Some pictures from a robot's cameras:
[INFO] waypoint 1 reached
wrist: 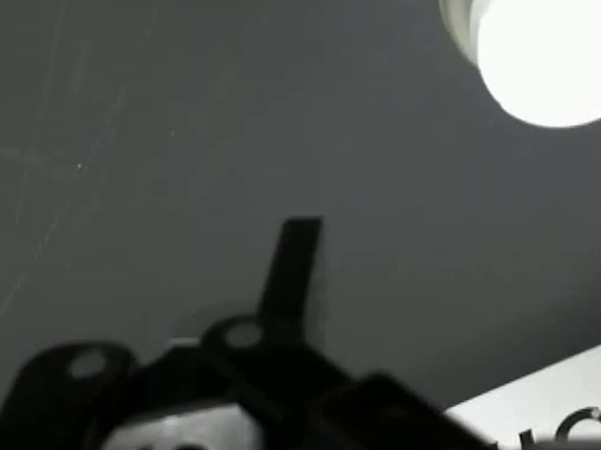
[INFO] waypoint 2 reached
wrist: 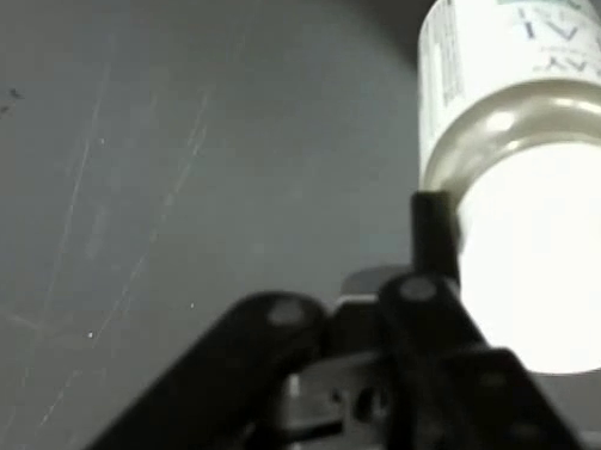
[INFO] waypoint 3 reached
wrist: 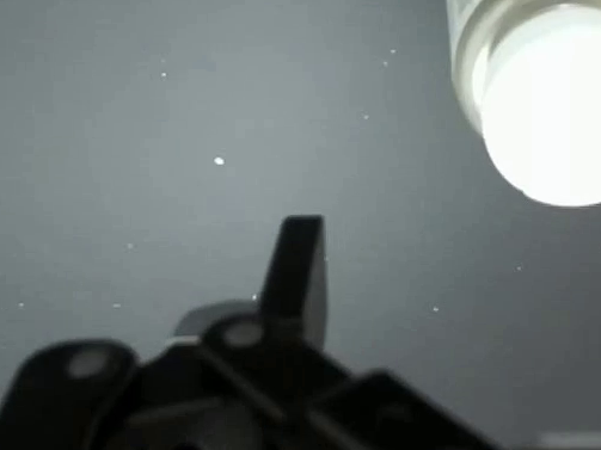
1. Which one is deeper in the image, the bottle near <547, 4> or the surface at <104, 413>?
the bottle near <547, 4>
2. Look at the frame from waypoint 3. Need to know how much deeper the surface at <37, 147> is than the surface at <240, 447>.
around 0.205 meters
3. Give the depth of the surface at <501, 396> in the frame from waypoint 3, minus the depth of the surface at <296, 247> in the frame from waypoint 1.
0.222 meters
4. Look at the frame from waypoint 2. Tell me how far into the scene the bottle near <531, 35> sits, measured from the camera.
around 0.174 meters
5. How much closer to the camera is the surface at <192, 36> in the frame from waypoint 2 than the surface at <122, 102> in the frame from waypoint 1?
0.069 meters
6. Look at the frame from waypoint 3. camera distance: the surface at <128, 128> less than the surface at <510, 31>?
nope
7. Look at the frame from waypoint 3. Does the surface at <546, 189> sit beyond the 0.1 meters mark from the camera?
yep
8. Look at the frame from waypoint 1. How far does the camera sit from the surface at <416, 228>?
around 0.349 meters
